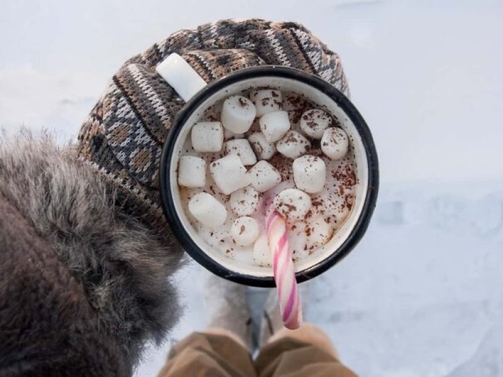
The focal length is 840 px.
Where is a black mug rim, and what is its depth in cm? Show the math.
Pixel: (285, 75)
Endpoints: (166, 216), (368, 129)
Apparent span = √((368 − 166)² + (216 − 129)²) = 220 px
True span ≈ 8.6 cm
Distance from the camera = focal length × true span ÷ apparent span = 840 × 8.6 ÷ 220 = 32.8 cm
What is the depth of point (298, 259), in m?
0.340
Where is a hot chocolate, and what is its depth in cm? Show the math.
Pixel: (266, 173)
Endpoints: (178, 185), (354, 163)
Apparent span = √((354 − 178)² + (185 − 163)²) = 177 px
True span ≈ 7.3 cm
Distance from the camera = focal length × true span ÷ apparent span = 840 × 7.3 ÷ 177 = 34.6 cm
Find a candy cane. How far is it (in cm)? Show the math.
Pixel: (283, 271)
Endpoints: (272, 211), (293, 328)
Apparent span = √((293 − 272)² + (328 − 211)²) = 119 px
True span ≈ 4.6 cm
Distance from the camera = focal length × true span ÷ apparent span = 840 × 4.6 ÷ 119 = 32.5 cm
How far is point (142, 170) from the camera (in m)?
0.352
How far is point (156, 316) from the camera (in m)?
0.361
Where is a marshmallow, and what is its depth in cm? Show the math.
Pixel: (229, 173)
Endpoints: (217, 159), (241, 188)
Apparent span = √((241 − 217)² + (188 − 159)²) = 38 px
True span ≈ 1.5 cm
Distance from the camera = focal length × true span ÷ apparent span = 840 × 1.5 ÷ 38 = 33.2 cm
